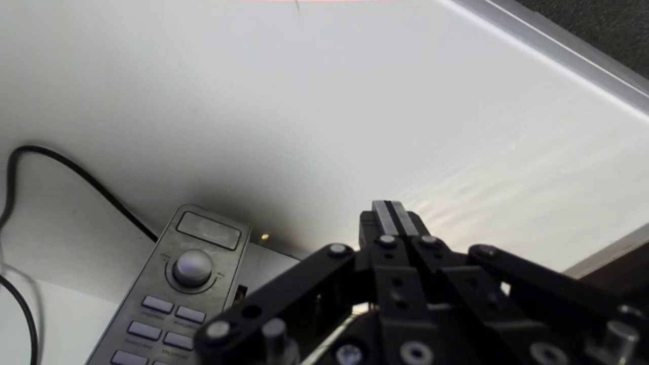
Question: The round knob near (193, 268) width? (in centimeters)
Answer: That'd be about 3.3 cm.

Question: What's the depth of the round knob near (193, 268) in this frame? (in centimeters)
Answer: Around 30.2 cm.

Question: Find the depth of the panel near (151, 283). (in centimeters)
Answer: Around 29.0 cm.

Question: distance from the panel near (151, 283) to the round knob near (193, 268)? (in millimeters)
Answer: My estimate is 34 mm.

